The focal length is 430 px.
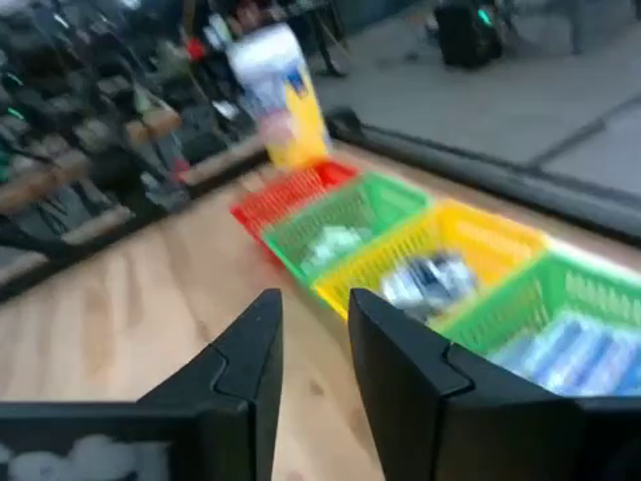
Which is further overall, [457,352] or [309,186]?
[309,186]

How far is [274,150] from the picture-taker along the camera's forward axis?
0.716 m

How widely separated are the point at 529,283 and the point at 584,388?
75 mm

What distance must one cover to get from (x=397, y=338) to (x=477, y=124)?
2.846 meters

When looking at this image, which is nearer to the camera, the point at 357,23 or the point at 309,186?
the point at 309,186

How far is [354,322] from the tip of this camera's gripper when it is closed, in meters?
0.008

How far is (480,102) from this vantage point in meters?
2.940

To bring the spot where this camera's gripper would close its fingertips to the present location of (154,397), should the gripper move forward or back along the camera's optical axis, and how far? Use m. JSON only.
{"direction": "back", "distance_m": 0.052}

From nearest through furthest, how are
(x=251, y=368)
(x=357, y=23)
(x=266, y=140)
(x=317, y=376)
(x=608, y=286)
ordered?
(x=251, y=368)
(x=608, y=286)
(x=317, y=376)
(x=266, y=140)
(x=357, y=23)

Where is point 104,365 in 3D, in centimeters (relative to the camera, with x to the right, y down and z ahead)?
(-24.3, 14.1, 46.8)

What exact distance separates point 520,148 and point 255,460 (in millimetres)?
2518

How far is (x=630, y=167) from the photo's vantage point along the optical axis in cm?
189.6

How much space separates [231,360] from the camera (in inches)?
2.72

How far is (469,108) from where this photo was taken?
9.573 feet

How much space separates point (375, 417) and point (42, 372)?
0.544 meters

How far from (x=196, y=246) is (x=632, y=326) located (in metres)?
0.516

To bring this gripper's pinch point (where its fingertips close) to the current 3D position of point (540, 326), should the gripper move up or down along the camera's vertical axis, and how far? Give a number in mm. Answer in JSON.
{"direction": "down", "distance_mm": 45}

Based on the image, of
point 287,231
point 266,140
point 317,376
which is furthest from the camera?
point 266,140

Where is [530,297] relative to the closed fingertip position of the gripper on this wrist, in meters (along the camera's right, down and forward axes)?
(0.147, 0.022, 0.209)

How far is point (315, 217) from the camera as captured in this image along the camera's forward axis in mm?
496

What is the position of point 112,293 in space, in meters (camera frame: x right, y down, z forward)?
(-0.300, 0.076, 0.602)

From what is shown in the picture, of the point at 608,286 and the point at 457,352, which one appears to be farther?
the point at 608,286

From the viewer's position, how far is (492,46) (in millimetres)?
3348

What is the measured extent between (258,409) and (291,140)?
25.82 inches

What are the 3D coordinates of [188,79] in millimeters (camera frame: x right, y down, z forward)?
(-1096, -1339, 3512)

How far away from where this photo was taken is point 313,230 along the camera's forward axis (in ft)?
1.635

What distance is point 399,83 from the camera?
383.9cm
